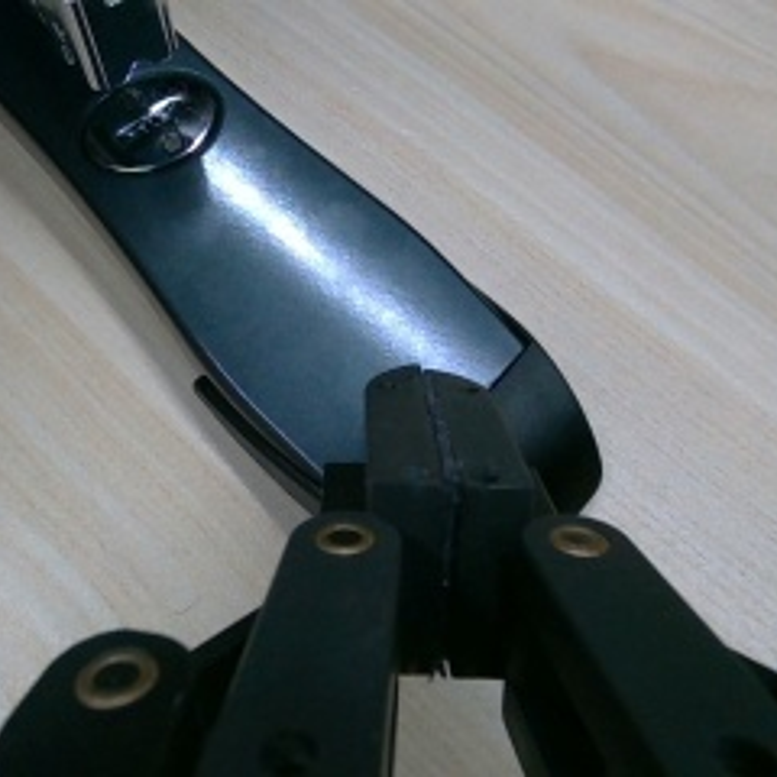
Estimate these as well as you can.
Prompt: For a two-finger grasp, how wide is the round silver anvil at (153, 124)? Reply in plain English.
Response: The estimated width of the round silver anvil at (153, 124) is 1.0 inches.

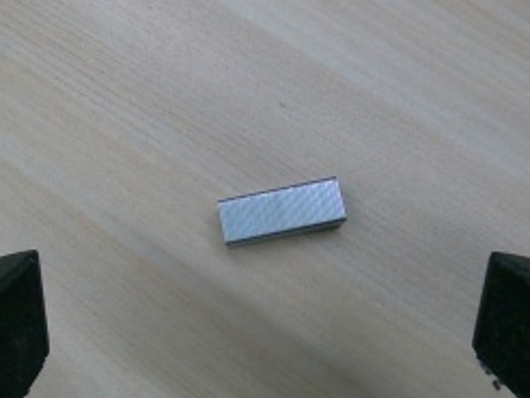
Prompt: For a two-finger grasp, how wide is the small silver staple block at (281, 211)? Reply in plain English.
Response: The estimated width of the small silver staple block at (281, 211) is 0.5 inches.

